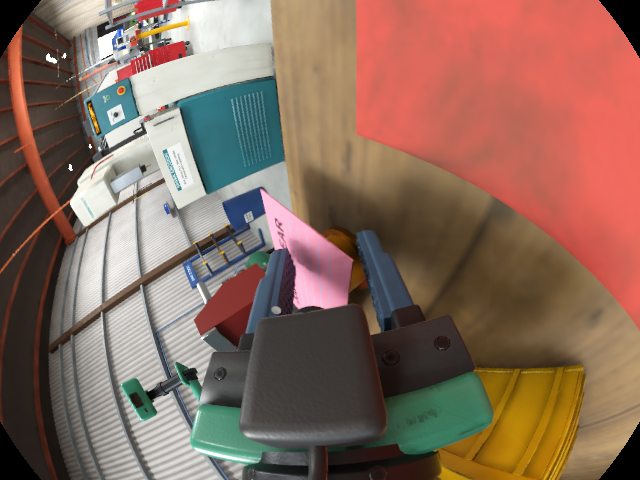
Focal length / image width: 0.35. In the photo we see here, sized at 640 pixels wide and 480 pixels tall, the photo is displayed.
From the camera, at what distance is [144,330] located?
281.7cm

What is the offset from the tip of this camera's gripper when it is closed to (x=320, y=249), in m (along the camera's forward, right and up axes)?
(-0.022, -0.003, 0.003)

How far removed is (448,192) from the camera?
3.20 inches

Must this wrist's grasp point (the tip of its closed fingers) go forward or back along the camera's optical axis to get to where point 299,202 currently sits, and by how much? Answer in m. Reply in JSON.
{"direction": "forward", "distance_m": 0.064}

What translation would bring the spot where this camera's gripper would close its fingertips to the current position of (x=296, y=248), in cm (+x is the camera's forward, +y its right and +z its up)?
(0.2, -1.7, 0.2)

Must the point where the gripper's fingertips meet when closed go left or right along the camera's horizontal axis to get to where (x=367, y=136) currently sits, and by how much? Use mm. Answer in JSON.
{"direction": "right", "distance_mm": 20}

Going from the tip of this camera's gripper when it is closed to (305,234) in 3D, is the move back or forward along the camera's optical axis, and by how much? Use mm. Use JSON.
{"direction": "back", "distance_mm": 17}

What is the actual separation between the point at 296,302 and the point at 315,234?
0.120 m

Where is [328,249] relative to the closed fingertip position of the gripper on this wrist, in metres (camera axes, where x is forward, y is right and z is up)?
(-0.029, 0.001, 0.003)

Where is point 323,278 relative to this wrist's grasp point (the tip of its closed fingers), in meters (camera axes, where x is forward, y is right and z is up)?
(-0.007, -0.001, -0.014)

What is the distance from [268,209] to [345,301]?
0.238ft

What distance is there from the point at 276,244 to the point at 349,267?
8.0 centimetres

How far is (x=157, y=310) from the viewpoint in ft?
10.220

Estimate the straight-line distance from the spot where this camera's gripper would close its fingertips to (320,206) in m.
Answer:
0.052

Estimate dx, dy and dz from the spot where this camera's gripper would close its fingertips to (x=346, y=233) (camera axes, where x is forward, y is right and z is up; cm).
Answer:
(2.4, 1.6, 1.2)

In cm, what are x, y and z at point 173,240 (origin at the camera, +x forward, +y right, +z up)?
(438.9, -341.1, -1.2)

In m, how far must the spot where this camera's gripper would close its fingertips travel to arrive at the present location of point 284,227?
0.028

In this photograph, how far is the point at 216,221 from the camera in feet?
15.686

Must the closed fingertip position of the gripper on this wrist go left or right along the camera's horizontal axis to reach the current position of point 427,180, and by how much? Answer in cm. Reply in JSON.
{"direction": "right", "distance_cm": 4.4}

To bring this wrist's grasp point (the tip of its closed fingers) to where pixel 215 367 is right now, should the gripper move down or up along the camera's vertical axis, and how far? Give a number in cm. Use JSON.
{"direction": "down", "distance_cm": 3.3}
